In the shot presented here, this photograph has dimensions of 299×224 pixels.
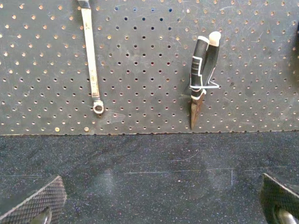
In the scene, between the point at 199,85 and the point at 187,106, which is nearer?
the point at 199,85

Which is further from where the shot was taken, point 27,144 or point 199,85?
point 27,144

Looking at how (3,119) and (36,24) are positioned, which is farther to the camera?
(3,119)

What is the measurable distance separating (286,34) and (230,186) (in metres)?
0.254

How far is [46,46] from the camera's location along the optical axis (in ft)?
1.016

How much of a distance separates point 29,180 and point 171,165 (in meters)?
0.203

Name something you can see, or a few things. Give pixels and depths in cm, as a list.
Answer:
- wrench (91, 56): 31.3 cm
- pegboard (24, 74): 32.7 cm

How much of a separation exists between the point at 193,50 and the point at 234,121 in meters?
0.158

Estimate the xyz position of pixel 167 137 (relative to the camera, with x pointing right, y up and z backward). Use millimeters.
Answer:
(34, -48, -373)

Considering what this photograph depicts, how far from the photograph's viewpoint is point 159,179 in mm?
288

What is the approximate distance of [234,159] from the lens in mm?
322

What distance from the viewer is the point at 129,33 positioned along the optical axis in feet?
1.002

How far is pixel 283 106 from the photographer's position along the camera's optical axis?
36.5 cm

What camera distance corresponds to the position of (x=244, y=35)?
1.021 ft

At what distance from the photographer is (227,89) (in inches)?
13.71

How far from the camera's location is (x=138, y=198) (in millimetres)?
261

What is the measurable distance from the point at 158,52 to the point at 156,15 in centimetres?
5.3

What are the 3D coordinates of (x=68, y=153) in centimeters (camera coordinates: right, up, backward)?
(-13.2, -6.8, -33.4)
